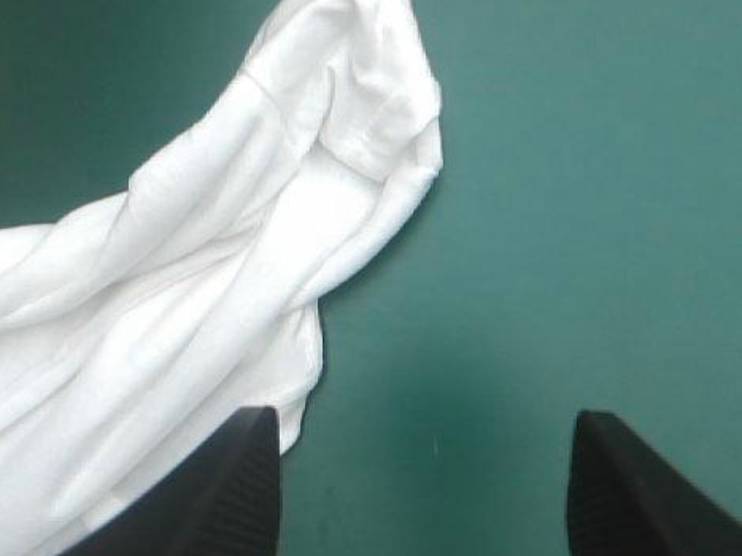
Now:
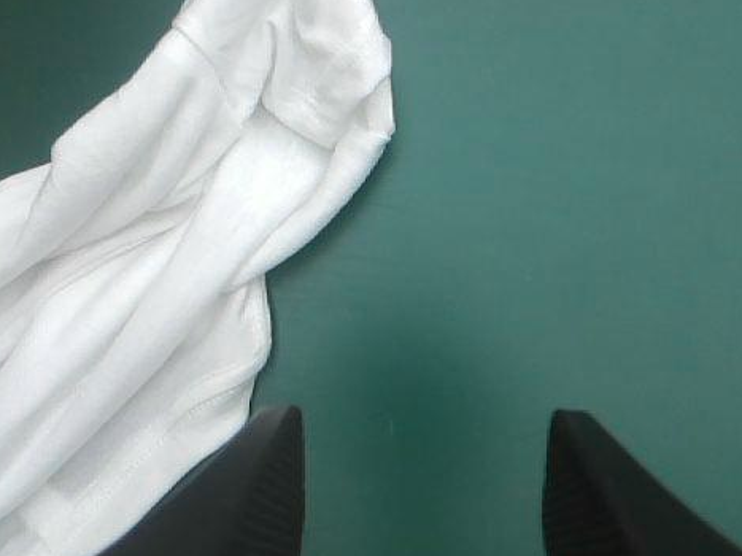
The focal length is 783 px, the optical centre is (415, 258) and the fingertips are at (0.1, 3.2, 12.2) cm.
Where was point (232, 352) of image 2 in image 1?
[286, 372]
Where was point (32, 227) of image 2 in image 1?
[108, 251]
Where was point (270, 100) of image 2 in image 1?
[327, 138]
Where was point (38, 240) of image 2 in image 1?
[113, 263]
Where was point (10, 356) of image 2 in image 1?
[81, 371]
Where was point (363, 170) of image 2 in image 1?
[412, 202]
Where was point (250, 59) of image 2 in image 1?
[310, 100]
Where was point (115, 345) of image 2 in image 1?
[179, 362]
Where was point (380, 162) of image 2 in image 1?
[429, 194]
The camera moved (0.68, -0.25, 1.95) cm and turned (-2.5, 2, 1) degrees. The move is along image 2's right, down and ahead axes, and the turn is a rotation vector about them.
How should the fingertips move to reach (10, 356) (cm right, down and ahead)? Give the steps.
Match in image 1: (81, 371)
Lens distortion: small
With the camera's turn undone = (81, 371) rotated by (2.5, -2, -1) degrees = (52, 344)
Shift in x = 52 - 10 = 42 px
Pixels from centre = 52 - 415 = -363 px
Depth = (focal length * move right - pixels from centre * move ahead) / shift = (783 * 0.68 - (-363) * 1.95) / 42 = (532.44 - (-707.85)) / 42 = 1240.29 / 42 = 29.5 cm
Right of the camera: about -15.1 cm
Down from the camera: about 3.7 cm
From the fingertips = (right, down, depth) - fingertips = (-15.1, 3.7, 29.5) - (0.1, 3.2, 12.2) = (-15.2, 0.5, 17.3) cm
Between the fingers? no
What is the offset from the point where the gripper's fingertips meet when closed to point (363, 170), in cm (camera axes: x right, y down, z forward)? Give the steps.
Match in image 1: (412, 202)
Lens distortion: small
With the camera's turn undone = (412, 202) rotated by (2.5, -2, -1) degrees = (383, 168)
Shift in x = 383 - 363 = 20 px
Pixels from centre = 383 - 415 = -32 px
Depth = (focal length * move right - pixels from centre * move ahead) / shift = (783 * 0.68 - (-32) * 1.95) / 20 = (532.44 - (-62.4)) / 20 = 594.84 / 20 = 29.7 cm
Right of the camera = (x - centre x) * depth / focal length = (363 - 415) * 29.7 / 783 = -2.0 cm
Down from the camera = (y - centre y) * depth / focal length = (170 - 258) * 29.7 / 783 = -3.3 cm
From the fingertips = (right, down, depth) - fingertips = (-2.0, -3.3, 29.7) - (0.1, 3.2, 12.2) = (-2.1, -6.5, 17.5) cm
Between the fingers? no
